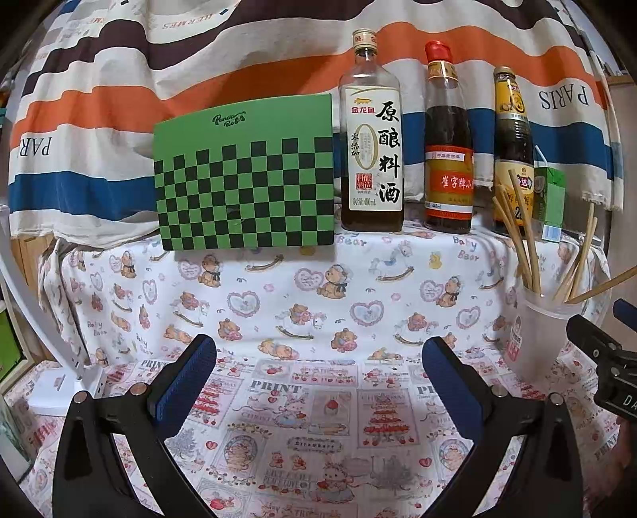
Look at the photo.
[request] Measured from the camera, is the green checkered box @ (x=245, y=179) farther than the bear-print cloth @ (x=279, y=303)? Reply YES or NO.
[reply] NO
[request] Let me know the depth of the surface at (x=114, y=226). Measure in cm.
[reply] 25.8 centimetres
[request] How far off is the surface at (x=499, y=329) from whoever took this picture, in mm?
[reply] 262 millimetres
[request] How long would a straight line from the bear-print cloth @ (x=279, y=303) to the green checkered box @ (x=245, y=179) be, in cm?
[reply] 13.1 centimetres
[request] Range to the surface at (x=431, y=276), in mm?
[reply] 242 millimetres
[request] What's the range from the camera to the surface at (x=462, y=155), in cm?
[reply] 22.2 centimetres
